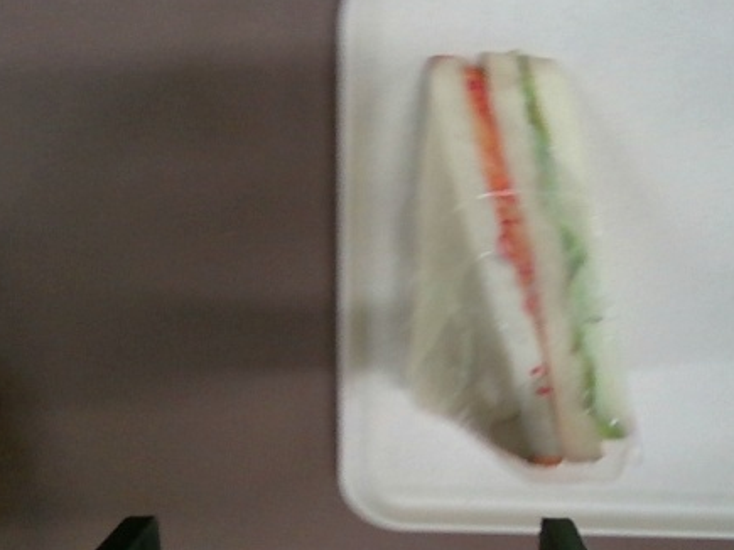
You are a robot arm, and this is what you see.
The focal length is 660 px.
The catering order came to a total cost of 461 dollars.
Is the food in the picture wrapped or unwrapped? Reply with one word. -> Wrapped
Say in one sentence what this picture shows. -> It shows a slightly blurry view from above of a wedge-shaped sandwich in clear wrapping on a white tray.
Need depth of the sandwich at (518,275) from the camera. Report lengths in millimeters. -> roughly 255 mm
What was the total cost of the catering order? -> 461 dollars
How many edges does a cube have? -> Twelve edges
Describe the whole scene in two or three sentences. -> A triangular sandwich in clear plastic lies on a white tray, with a red filling and a green filling showing between the slices of white bread. The tray sits on a plain brownish surface that fills the left side of the view. Two dark tips, probably the gripper's, poke in at the bottom edge.
